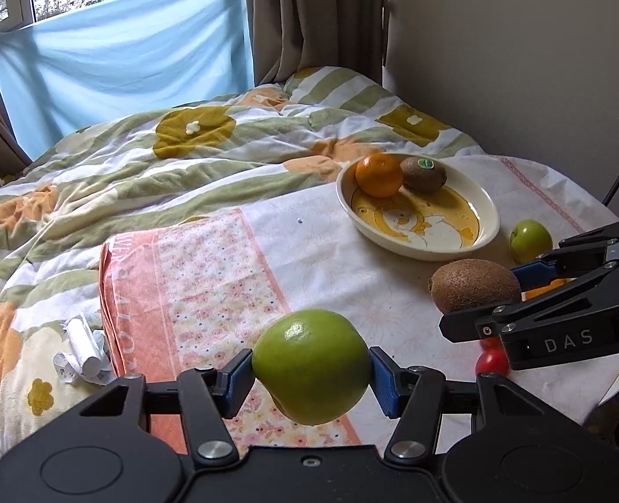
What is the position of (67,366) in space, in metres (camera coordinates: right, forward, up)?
(-0.409, 0.416, -0.182)

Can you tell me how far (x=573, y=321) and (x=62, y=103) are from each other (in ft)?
5.48

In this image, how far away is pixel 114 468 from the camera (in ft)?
0.15

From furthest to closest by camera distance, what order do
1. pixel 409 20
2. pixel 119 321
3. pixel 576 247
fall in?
pixel 409 20
pixel 119 321
pixel 576 247

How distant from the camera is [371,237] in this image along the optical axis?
328mm

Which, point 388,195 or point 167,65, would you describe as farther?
point 167,65

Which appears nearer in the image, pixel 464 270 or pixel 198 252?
pixel 464 270

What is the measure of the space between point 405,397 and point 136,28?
1567 mm

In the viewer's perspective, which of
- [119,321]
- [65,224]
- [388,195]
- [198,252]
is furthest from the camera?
[65,224]

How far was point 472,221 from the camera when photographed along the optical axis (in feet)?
1.23

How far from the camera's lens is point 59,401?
1.259ft

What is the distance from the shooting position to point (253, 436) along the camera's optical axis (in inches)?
8.35

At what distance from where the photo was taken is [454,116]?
114.5 cm

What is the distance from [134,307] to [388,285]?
0.26 m

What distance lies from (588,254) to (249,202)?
643 millimetres

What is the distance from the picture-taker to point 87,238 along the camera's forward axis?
65.4cm

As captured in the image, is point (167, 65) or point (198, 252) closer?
point (198, 252)

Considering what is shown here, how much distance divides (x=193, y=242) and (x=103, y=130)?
3.089ft

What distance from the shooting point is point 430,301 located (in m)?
0.30

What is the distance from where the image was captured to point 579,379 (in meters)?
0.22

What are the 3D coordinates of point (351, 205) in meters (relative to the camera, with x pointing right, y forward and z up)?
(0.050, 0.390, 0.056)

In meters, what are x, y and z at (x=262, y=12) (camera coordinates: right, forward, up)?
(-0.185, 1.027, 0.946)

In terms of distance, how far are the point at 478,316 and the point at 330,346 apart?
91mm
